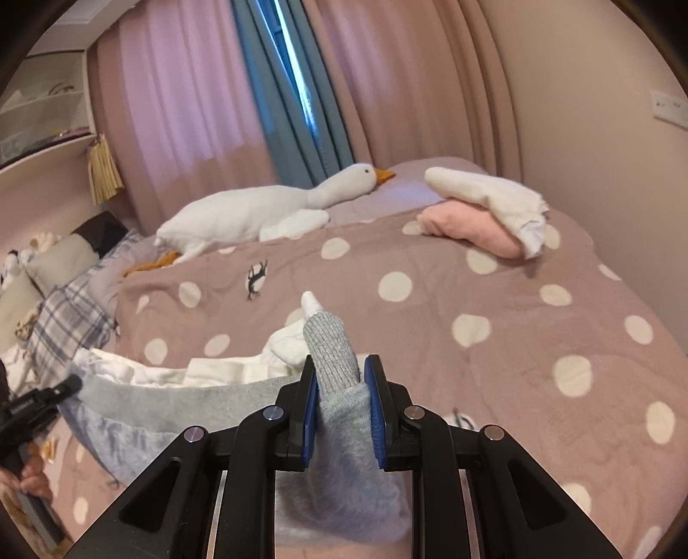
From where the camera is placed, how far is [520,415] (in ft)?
0.812

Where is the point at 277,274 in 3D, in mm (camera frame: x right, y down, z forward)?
(-152, -50, 597)

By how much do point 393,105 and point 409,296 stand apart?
102.9cm

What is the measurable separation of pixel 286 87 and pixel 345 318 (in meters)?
1.145

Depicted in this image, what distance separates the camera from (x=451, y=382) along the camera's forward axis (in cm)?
32.4

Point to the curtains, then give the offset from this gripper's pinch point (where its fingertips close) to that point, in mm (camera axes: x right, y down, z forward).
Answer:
[180, 107], offset (-893, -1065, 839)

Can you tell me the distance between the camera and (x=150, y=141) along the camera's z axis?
1.033 meters

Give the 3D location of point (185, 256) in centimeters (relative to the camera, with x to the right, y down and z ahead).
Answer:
(-46.5, -11.5, 67.5)

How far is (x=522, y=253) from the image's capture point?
1.404ft

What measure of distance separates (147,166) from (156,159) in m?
0.079

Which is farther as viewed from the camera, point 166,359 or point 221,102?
point 221,102

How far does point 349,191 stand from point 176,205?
109.7 centimetres

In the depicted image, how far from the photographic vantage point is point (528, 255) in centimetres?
40.8

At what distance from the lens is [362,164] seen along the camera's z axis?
3.073 ft

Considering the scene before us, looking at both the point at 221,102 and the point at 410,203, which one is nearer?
the point at 410,203

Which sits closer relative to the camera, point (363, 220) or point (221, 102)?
point (363, 220)

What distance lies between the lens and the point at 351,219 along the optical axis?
0.740 meters

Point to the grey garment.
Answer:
[180,403]

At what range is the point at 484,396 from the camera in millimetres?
290
